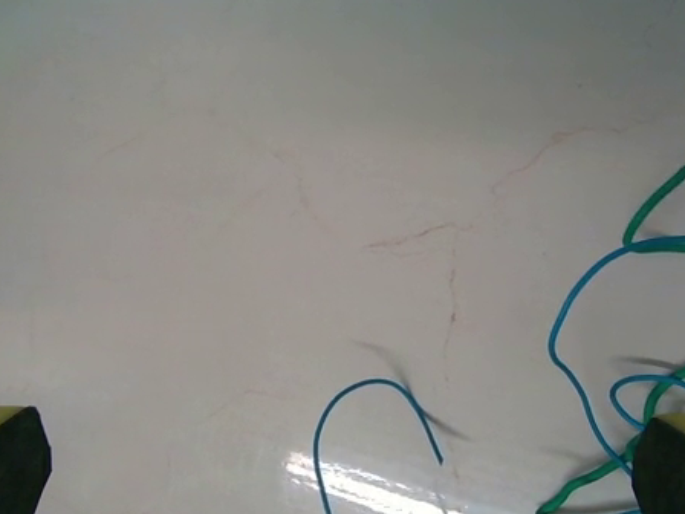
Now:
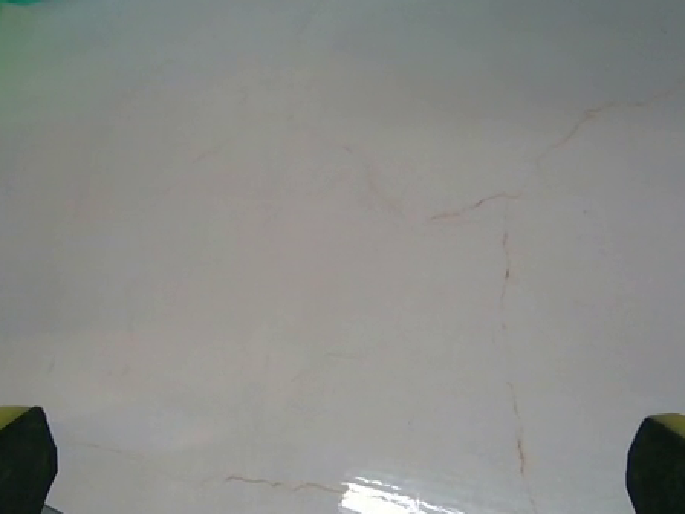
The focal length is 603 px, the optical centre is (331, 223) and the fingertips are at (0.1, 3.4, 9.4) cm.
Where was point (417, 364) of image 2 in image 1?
[346, 409]
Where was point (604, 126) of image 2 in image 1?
[573, 153]
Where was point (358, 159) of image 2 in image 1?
[289, 168]
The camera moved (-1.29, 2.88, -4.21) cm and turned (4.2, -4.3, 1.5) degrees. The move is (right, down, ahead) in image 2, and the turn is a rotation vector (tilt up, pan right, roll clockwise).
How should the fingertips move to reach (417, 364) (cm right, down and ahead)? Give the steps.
Same point in image 1: (346, 409)
Lens distortion: small
With the camera's turn undone = (346, 409) rotated by (-4.2, 4.3, -1.5) degrees = (398, 459)
Disparity in y = 459 − 364 = 95 px
Pixels from centre = 459 − 223 = 236 px
Depth = (focal length × move down − pixels from centre × move ahead) ÷ disparity = (603 × 2.88 − 236 × (-4.21)) ÷ 95 = (1736.64 − (-993.56)) ÷ 95 = 2730.2 ÷ 95 = 28.7 cm
Right of the camera = (x − centre x) × depth ÷ focal length = (417 − 331) × 28.7 ÷ 603 = 4.1 cm
Down from the camera = (y − centre y) × depth ÷ focal length = (364 − 223) × 28.7 ÷ 603 = 6.7 cm
From the fingertips = (right, down, depth) − fingertips = (4.1, 6.7, 28.7) − (0.1, 3.4, 9.4) = (4.0, 3.3, 19.3) cm
Between the fingers? no
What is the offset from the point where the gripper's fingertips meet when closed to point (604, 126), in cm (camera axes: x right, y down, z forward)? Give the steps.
Same point in image 1: (573, 153)
Lens distortion: small
With the camera's turn undone = (573, 153) rotated by (-4.2, 4.3, -1.5) degrees = (624, 189)
Disparity in y = 189 − 126 = 63 px
Pixels from centre = 189 − 223 = -34 px
Depth = (focal length × move down − pixels from centre × move ahead) ÷ disparity = (603 × 2.88 − (-34) × (-4.21)) ÷ 63 = (1736.64 − 143.14) ÷ 63 = 1593.5 ÷ 63 = 25.3 cm
Right of the camera = (x − centre x) × depth ÷ focal length = (604 − 331) × 25.3 ÷ 603 = 11.5 cm
Down from the camera = (y − centre y) × depth ÷ focal length = (126 − 223) × 25.3 ÷ 603 = -4.1 cm
From the fingertips = (right, down, depth) − fingertips = (11.5, -4.1, 25.3) − (0.1, 3.4, 9.4) = (11.4, -7.5, 15.9) cm
Between the fingers? no
